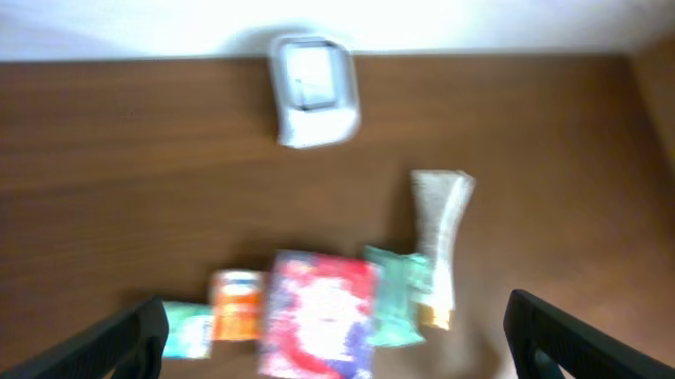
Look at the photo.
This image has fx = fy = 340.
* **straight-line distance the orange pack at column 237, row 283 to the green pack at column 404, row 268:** 8.3 inches
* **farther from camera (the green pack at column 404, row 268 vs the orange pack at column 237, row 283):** the green pack
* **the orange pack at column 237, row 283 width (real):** 2.1 inches
